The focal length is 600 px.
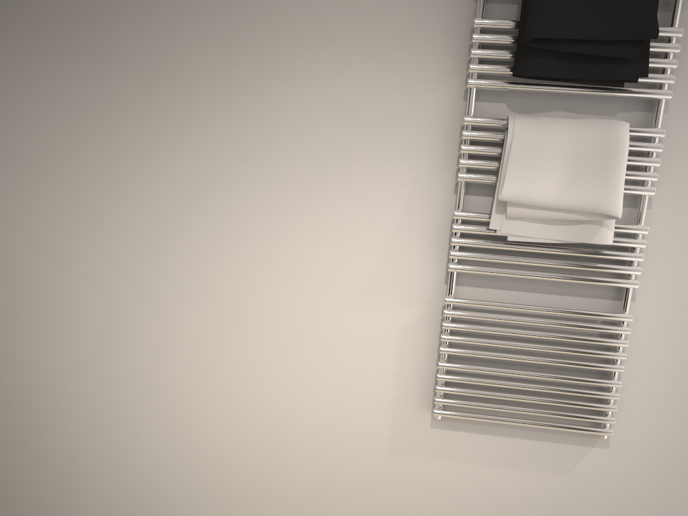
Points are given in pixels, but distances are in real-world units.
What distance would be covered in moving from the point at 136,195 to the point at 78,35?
440mm

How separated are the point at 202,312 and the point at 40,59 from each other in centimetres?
81

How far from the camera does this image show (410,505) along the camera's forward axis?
1.73 metres

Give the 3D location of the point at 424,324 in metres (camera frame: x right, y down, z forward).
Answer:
(0.22, 0.23, 1.62)

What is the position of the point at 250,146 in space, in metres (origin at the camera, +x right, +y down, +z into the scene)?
(-0.25, -0.24, 1.58)

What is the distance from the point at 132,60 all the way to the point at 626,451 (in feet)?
5.56

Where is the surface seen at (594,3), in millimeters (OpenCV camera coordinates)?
(545, -513, 1298)

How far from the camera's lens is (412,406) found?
1671 mm

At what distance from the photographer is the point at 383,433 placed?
1698 millimetres

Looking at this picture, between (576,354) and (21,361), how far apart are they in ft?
5.22

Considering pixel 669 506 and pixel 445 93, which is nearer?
pixel 445 93

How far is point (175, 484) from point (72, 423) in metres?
0.37

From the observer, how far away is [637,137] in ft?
4.78

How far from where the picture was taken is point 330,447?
1728 millimetres

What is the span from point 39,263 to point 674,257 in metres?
1.73

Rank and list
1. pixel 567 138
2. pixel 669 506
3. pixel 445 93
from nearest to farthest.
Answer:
pixel 567 138 < pixel 445 93 < pixel 669 506

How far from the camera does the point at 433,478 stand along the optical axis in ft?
5.60

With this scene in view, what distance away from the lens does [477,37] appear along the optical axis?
1.41 metres

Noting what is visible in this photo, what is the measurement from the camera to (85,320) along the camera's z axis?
1.74 m

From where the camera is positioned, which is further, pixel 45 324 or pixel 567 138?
pixel 45 324

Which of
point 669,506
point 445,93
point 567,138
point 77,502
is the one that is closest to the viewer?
point 567,138

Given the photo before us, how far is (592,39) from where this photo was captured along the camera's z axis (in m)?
1.30

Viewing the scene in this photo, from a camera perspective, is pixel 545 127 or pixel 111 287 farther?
pixel 111 287
